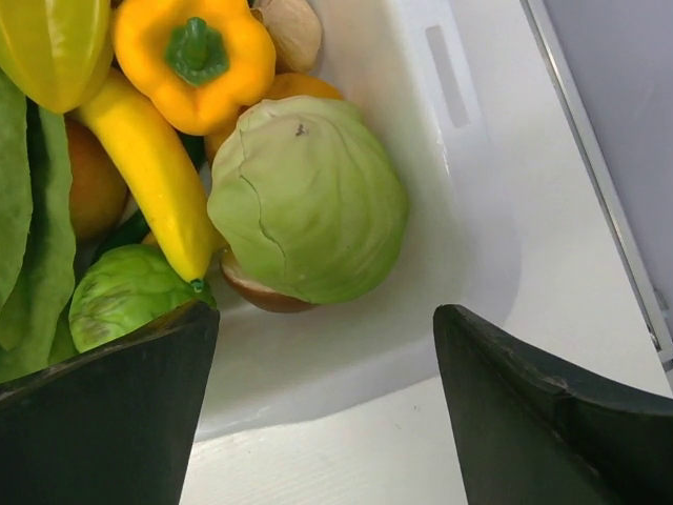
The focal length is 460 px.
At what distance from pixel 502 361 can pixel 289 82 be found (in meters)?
0.209

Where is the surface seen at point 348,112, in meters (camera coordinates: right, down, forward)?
(0.005, -0.061, 0.197)

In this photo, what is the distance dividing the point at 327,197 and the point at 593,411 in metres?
0.129

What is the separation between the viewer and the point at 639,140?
33.1 cm

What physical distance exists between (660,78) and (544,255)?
138 millimetres

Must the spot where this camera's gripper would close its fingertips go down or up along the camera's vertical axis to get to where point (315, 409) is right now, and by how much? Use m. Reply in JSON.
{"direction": "down", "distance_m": 0.044}

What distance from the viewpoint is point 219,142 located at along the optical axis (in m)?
0.238

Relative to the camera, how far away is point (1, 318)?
0.653 feet

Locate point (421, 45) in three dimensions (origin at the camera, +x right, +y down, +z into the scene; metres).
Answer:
(0.031, -0.076, 0.166)

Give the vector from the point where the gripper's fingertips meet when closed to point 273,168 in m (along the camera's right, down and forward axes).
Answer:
(-0.020, -0.050, 0.025)

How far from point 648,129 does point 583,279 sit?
0.115 m

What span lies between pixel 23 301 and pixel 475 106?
216mm

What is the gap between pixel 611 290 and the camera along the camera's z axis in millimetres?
345

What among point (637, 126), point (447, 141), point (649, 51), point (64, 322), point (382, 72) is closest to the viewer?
point (447, 141)

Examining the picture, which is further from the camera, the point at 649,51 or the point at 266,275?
the point at 649,51

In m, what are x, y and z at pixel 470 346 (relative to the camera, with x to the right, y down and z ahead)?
(0.033, 0.023, 0.111)

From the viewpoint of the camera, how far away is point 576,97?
339 mm

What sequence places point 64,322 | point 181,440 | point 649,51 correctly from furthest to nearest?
point 649,51
point 64,322
point 181,440

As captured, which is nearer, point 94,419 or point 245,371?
point 94,419

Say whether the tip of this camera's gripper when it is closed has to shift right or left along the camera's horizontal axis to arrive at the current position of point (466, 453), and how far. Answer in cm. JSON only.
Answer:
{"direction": "right", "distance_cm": 3.7}

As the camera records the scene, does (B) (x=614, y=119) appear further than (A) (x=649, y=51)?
Yes

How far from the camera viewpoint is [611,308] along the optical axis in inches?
13.65

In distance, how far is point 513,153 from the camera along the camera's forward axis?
0.327m

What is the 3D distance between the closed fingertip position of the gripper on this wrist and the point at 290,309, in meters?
0.110

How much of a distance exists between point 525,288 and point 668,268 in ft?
0.389

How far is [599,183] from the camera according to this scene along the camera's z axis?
34.5 centimetres

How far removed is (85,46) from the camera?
18.4cm
